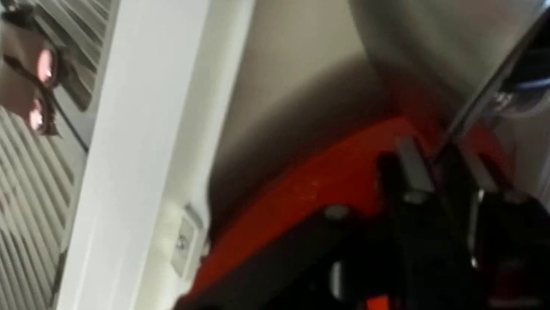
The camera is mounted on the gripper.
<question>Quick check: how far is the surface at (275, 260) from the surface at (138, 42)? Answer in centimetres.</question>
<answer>12.1 centimetres.</answer>
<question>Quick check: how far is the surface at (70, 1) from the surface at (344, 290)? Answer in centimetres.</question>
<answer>24.9 centimetres.</answer>
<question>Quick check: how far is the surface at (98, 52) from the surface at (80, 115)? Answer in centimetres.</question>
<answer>3.2 centimetres.</answer>
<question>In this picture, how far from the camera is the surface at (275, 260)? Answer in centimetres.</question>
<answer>10.6 centimetres.</answer>
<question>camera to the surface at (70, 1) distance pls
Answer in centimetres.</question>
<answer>30.5 centimetres.</answer>
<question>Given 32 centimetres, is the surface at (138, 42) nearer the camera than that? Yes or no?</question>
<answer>Yes.</answer>
